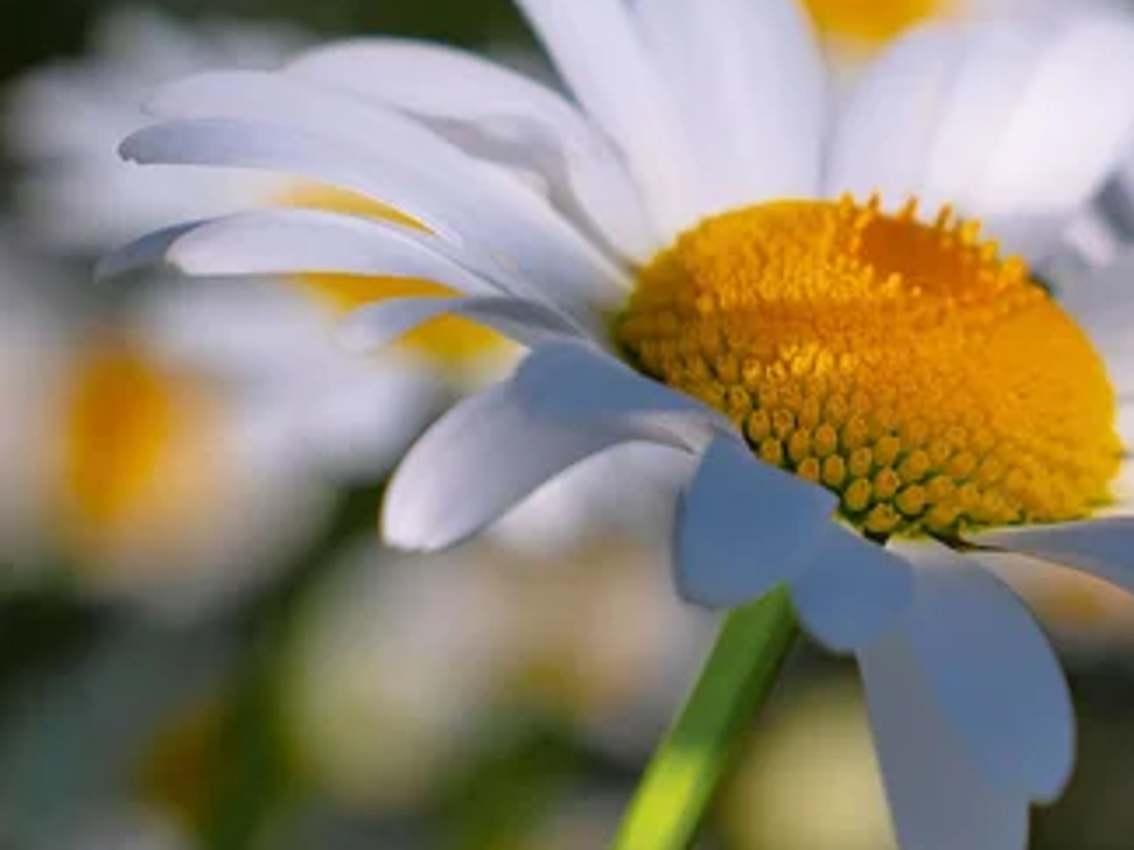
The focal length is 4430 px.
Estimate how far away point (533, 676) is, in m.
0.256
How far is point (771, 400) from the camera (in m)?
0.157
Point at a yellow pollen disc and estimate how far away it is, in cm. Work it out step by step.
Pixel: (883, 365)
Endpoints: (649, 264), (1118, 463)
Apparent size = √((1118 − 649)² + (463 − 264)²) = 509 px
Actual size ≈ 1.8 cm
Distance = focal length × actual size / apparent size = 4430 × 1.8 / 509 = 15.7 cm
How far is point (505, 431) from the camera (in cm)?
14.1
